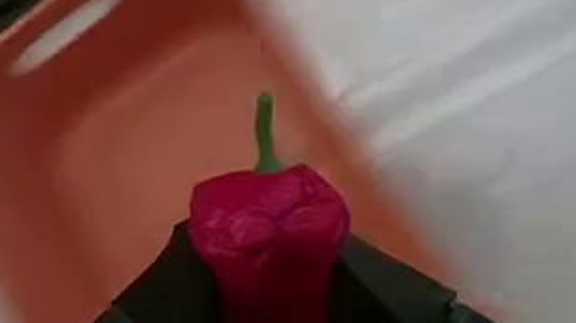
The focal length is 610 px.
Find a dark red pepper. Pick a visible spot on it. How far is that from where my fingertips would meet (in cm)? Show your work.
Where the fingertips would meet: pixel (261, 262), depth ≈ 11.0 cm
Dark red pepper: pixel (267, 272), depth ≈ 8.4 cm
Forward = object depth − fingertip depth = 8.4 − 11.0 = -2.6 cm
Right of the fingertips ≈ -0.2 cm
Down from the fingertips ≈ -0.3 cm
Distance = √(forward² + right² + down²) = √((-2.6)² + (-0.2)² + (-0.3)²) = 2.6 cm
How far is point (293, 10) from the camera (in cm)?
27.5
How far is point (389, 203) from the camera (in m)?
0.260
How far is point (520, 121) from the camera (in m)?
0.247
